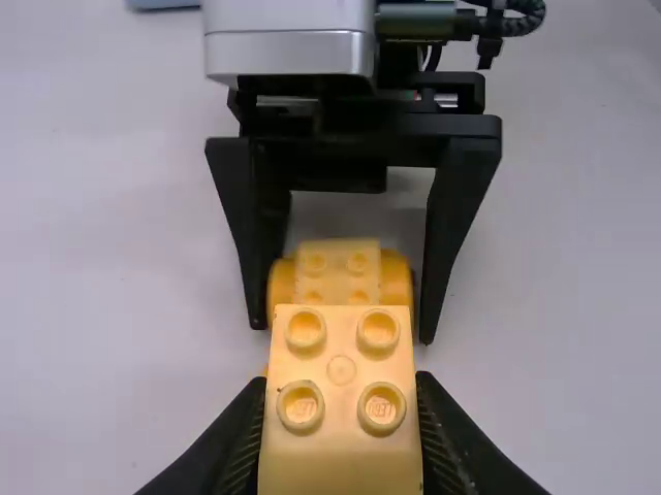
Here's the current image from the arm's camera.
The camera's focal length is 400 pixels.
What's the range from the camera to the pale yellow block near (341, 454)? Approximately 7.6 cm.
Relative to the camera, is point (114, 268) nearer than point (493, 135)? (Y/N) N
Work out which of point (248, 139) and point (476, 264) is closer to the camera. The closer one is point (248, 139).
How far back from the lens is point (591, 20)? 33.1 cm or so.
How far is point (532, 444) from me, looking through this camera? 14.8 cm.
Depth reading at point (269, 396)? 8.3 cm.
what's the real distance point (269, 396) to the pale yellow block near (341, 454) The distance is about 1.8 cm.
